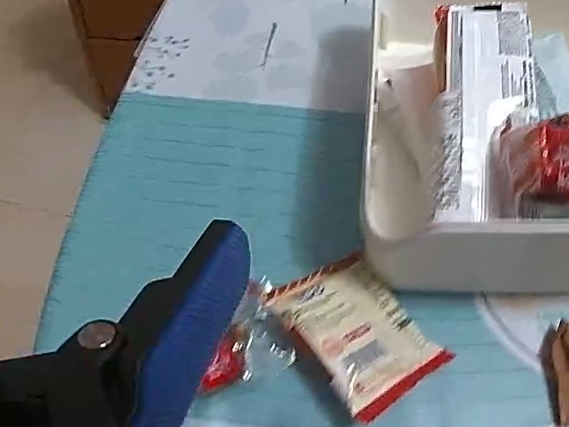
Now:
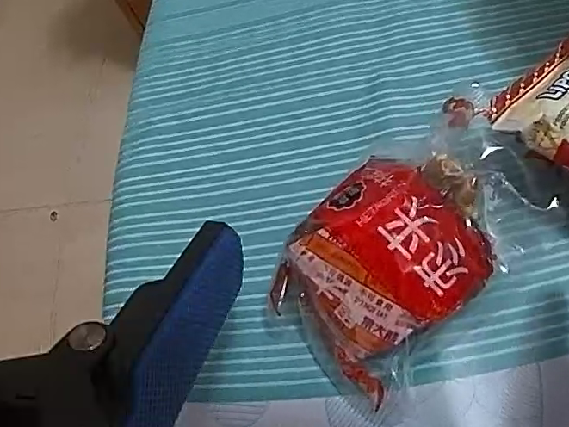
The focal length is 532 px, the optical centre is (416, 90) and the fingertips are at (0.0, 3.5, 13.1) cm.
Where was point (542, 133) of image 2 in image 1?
[286, 317]
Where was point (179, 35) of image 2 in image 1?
[112, 171]
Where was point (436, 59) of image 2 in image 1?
[258, 248]
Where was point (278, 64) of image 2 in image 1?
[164, 218]
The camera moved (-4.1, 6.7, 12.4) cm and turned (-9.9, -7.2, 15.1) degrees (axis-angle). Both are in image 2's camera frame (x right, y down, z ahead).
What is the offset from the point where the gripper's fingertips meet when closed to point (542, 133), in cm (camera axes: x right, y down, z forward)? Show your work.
Same point in image 1: (286, 317)
Lens distortion: too large to triangulate
Depth by eye ~ 13.7 cm
Right of the camera = (x - centre x) * depth / focal length = (542 - 416) * 13.7 / 532 = 3.2 cm
Down from the camera = (y - centre y) * depth / focal length = (133 - 90) * 13.7 / 532 = 1.1 cm
Offset = (right, down, depth) - fingertips = (3.2, 1.1, 13.7) - (0.0, 3.5, 13.1) = (3.2, -2.4, 0.6) cm
Between the fingers? no
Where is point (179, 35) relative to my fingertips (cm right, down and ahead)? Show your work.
Same point in image 1: (112, 171)
Lens distortion: too large to triangulate
Depth by eye ~ 22.2 cm
Right of the camera ~ -10.7 cm
Down from the camera ~ -2.5 cm
Offset = (right, down, depth) - fingertips = (-10.7, -2.5, 22.2) - (0.0, 3.5, 13.1) = (-10.7, -6.0, 9.1) cm
Between the fingers? no
